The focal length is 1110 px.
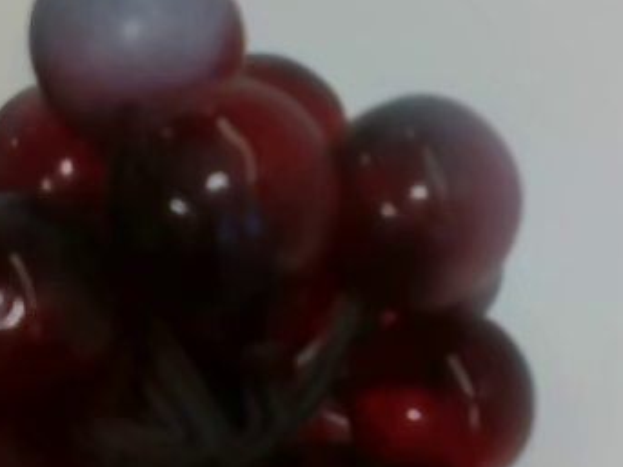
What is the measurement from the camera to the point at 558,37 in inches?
21.38

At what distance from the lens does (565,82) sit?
1.711ft

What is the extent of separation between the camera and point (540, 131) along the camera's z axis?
1.640 feet

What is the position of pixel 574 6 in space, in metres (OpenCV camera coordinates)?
(0.129, -0.111, 0.558)

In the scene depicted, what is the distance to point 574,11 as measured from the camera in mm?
556

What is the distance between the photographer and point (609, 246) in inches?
18.02

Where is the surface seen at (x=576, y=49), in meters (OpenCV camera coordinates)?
(0.126, -0.087, 0.536)

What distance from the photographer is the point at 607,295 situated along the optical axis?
0.442m

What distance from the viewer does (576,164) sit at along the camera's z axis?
1.598 ft

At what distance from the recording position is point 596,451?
39.6 cm

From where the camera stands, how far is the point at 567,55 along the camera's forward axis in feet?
1.752

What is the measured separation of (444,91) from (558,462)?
19.3cm

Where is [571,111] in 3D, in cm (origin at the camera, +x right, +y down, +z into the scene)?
(11.7, -5.5, 50.8)

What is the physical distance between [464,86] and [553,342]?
0.477 feet
